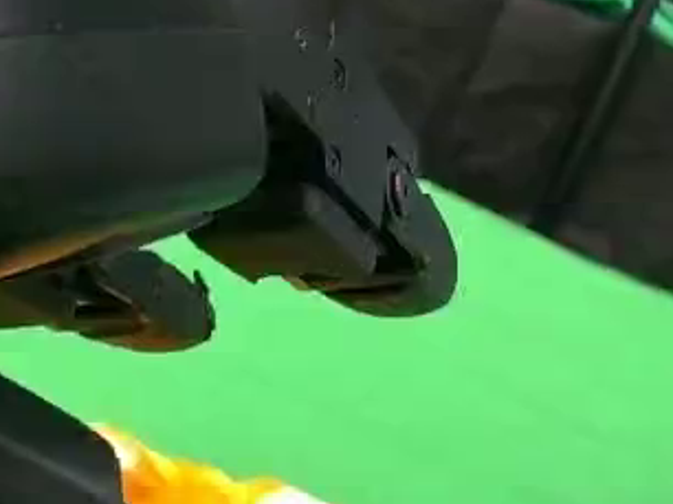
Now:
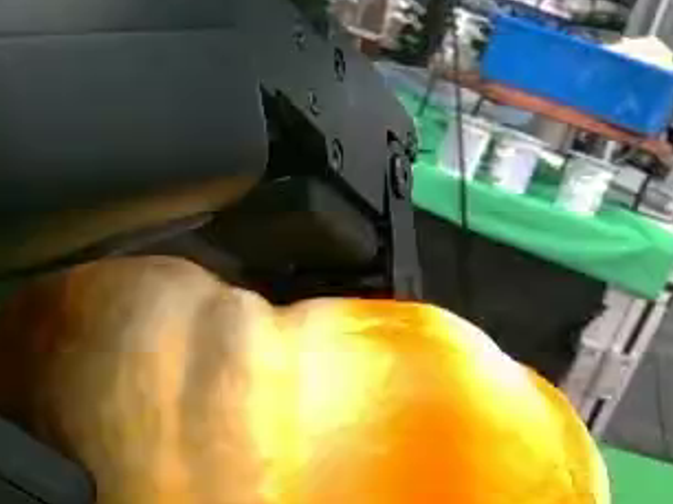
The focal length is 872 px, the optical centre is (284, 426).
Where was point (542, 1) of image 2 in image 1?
out of view
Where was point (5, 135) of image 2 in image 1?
on the gripper
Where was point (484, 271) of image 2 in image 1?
out of view
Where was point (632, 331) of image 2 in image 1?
out of view
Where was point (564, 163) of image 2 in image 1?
out of view
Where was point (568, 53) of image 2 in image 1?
out of view
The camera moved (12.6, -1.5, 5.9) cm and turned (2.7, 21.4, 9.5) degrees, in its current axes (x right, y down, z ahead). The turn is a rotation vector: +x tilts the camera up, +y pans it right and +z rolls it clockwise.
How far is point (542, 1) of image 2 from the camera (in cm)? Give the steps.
In image 1: out of view, so can't triangulate
Depth by eye ≈ 220.8 cm
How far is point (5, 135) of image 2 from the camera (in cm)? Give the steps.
In image 1: it moves with the camera, so can't triangulate
Depth by eye ≈ 6.5 cm
